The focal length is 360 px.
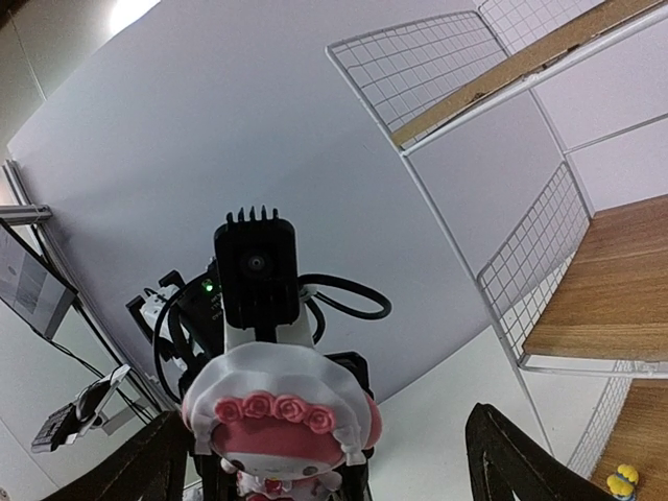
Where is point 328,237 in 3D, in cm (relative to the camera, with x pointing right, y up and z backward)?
(0.3, 2.5, -65.8)

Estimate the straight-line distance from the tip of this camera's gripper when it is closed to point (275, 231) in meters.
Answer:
0.089

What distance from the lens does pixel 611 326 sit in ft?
0.564

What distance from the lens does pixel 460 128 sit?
0.651 meters

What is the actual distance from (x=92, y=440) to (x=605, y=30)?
1569mm

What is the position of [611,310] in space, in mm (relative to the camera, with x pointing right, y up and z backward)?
(185, -39, -181)

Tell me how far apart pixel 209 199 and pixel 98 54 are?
1.391 ft

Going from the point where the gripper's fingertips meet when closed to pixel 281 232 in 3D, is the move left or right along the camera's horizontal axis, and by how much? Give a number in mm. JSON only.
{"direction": "left", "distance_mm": 19}

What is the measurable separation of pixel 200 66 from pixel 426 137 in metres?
0.600

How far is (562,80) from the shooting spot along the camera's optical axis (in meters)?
0.554

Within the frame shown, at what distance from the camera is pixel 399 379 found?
2.294 ft

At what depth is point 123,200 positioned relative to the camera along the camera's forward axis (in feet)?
2.046

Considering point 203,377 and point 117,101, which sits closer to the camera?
point 203,377

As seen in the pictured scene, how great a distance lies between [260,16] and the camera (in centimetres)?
59.6

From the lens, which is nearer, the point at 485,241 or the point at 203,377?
the point at 203,377

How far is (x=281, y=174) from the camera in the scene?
0.639 metres

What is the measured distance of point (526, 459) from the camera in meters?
0.062

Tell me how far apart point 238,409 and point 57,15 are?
158.0cm

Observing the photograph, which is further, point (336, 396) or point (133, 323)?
point (133, 323)

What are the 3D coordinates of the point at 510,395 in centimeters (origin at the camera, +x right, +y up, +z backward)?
(28.7, -22.5, -48.0)

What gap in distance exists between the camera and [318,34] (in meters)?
0.610

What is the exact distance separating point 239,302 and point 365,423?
0.094 metres

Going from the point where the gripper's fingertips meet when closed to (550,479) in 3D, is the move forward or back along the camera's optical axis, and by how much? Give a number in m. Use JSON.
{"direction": "back", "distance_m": 0.040}

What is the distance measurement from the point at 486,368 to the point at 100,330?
2.467ft

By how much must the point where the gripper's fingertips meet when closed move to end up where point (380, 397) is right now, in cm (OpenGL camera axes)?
(11.3, -25.3, -60.9)
